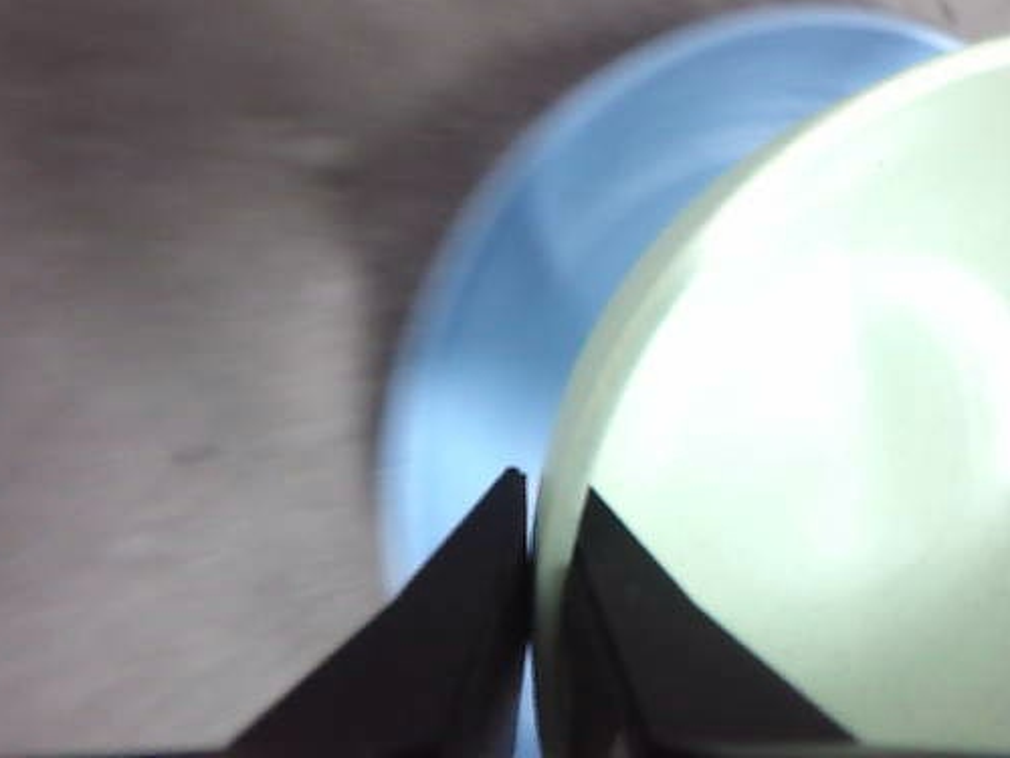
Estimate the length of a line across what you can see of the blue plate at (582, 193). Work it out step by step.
Real size ~ 14.5 cm
Edge pixels: (380, 472), (817, 7)
Size in pixels = sqrt((817 - 380)**2 + (472 - 7)**2) = 638 px
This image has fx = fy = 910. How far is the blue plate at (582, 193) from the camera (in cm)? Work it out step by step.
Distance = focal length * real size / size in pixels = 910 * 14.5 / 638 = 20.7 cm
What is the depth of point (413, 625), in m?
0.08
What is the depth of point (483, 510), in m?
0.11
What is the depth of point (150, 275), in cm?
19.3
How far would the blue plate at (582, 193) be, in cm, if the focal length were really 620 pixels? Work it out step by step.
Distance = focal length * real size / size in pixels = 620 * 14.5 / 638 = 14.1 cm
